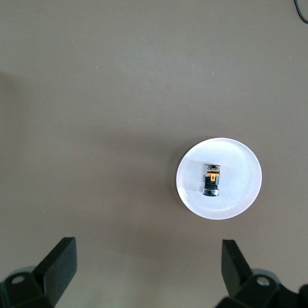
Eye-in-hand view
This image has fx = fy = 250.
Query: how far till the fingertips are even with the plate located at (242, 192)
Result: About 38.6cm.
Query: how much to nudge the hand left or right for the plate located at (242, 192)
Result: Right 18.3cm.
